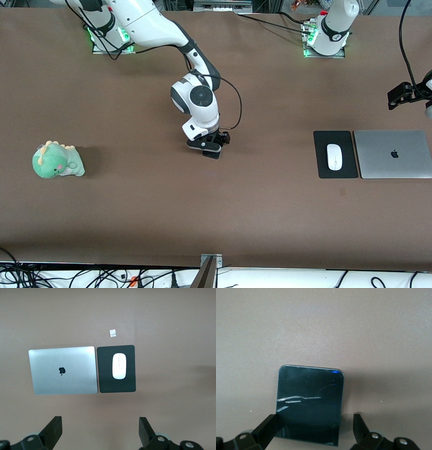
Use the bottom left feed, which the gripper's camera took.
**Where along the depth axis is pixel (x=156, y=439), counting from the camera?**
Depth: 0.103 m.

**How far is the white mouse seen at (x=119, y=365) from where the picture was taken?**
Around 0.570 m.

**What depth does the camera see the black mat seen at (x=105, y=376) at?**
That's 0.583 m.

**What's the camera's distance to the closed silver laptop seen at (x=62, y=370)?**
I'd estimate 0.584 m.

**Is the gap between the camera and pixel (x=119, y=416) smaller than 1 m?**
Yes

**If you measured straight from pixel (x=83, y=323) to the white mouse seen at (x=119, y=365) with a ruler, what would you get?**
approx 0.237 m

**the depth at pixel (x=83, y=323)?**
The depth is 0.554 m.

